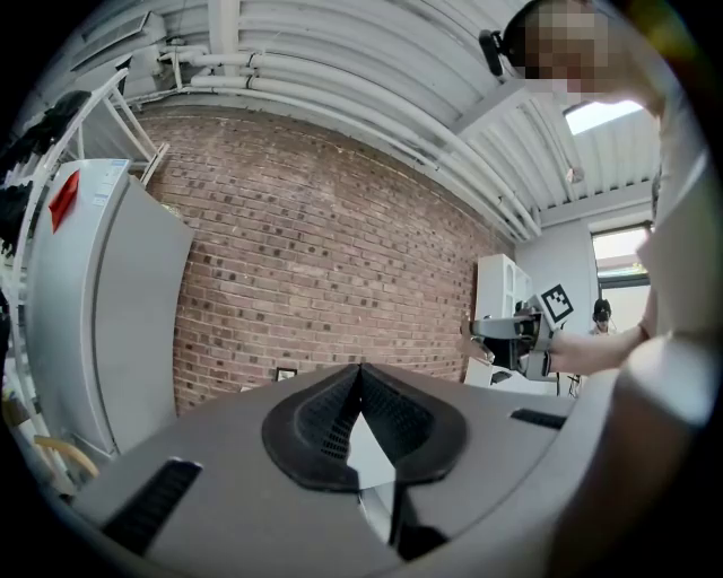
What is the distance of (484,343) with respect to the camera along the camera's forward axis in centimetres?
26.8

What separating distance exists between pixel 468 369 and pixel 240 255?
2080 mm

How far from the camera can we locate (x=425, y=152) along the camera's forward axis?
1.149 m

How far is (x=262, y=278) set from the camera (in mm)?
819

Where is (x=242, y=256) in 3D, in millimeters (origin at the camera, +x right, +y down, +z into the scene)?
(-616, -155, 778)

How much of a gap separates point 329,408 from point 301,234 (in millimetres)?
965

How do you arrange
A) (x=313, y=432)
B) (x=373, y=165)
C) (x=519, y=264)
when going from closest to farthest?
(x=313, y=432), (x=373, y=165), (x=519, y=264)

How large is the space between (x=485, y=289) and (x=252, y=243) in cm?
191.2

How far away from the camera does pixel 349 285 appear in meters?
1.018

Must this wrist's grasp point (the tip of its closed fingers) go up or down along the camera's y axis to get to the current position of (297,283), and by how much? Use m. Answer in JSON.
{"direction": "up", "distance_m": 0.068}

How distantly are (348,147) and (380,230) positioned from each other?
705 mm

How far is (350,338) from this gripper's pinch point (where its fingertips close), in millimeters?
930

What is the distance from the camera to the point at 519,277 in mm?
1577

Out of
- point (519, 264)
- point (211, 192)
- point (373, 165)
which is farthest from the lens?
point (519, 264)

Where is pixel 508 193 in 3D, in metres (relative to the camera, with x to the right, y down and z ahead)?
(1.603, -1.013, 1.370)

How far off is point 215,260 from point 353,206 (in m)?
0.870

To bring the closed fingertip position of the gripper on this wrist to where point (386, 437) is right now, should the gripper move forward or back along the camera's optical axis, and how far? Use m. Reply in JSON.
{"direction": "back", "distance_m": 0.033}

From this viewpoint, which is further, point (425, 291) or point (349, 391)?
point (425, 291)

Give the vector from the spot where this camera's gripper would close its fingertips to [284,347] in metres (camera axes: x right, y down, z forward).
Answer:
(-0.419, 0.271, 0.731)

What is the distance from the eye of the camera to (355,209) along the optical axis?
1064mm

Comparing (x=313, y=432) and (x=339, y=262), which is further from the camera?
(x=339, y=262)

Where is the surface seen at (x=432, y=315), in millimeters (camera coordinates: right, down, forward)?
(567, 231, 1294)

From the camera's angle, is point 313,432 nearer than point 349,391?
Yes

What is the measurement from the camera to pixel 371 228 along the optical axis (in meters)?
1.105

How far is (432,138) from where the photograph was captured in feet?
3.396

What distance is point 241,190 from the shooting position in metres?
0.774

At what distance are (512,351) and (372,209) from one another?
3.651 ft
